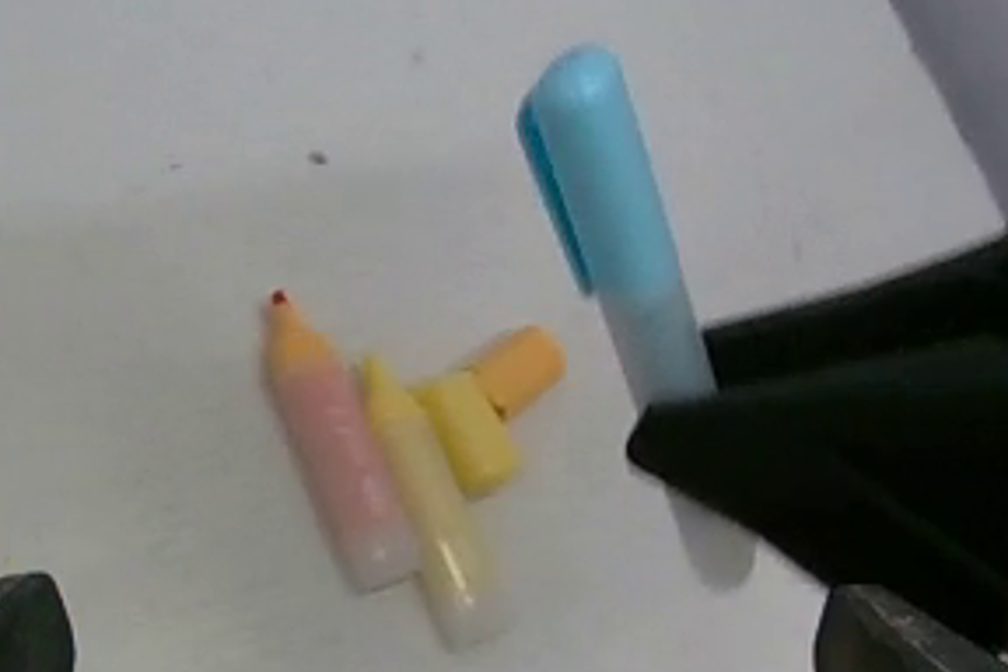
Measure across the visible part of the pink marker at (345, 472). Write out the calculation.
Actual size ≈ 10.1 cm
Edges: (277, 296), (389, 583)
Size in the image = √((389 - 277)² + (583 - 296)²) = 308 px
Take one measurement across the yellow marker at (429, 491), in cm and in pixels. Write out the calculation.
Actual size ≈ 9.6 cm
Edges: (388, 366), (478, 638)
Size in the image = √((478 - 388)² + (638 - 366)²) = 287 px
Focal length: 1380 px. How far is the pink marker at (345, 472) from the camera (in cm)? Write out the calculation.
Depth = focal length × actual size / size in the image = 1380 × 10.1 / 308 = 45.3 cm
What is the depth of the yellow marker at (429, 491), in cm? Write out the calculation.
Depth = focal length × actual size / size in the image = 1380 × 9.6 / 287 = 46.2 cm
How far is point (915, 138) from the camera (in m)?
0.70
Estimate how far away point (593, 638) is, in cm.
48.2
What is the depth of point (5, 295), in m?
0.41
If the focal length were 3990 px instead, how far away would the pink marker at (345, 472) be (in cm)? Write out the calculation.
Depth = focal length × actual size / size in the image = 3990 × 10.1 / 308 = 130.8 cm
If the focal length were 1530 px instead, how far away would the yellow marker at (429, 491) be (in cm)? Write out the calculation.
Depth = focal length × actual size / size in the image = 1530 × 9.6 / 287 = 51.2 cm
